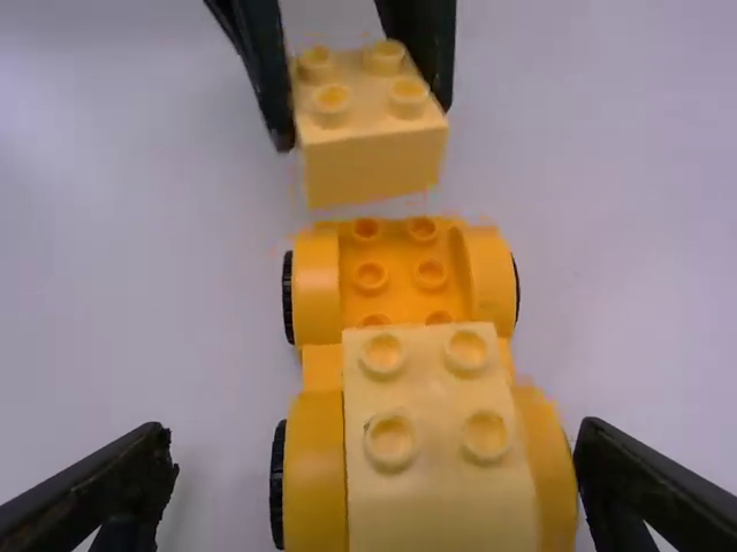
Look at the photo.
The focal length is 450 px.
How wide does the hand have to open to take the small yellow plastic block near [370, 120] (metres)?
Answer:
The small yellow plastic block near [370, 120] is approximately 0.032 metres in width.
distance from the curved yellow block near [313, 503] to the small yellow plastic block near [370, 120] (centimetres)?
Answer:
The vector from the curved yellow block near [313, 503] to the small yellow plastic block near [370, 120] has a length of 7.6 centimetres.
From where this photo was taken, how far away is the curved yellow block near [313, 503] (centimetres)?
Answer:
From the viewpoint of this photo, the curved yellow block near [313, 503] is 7.6 centimetres away.
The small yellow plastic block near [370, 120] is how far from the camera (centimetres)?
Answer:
The range from the camera to the small yellow plastic block near [370, 120] is 9.7 centimetres.
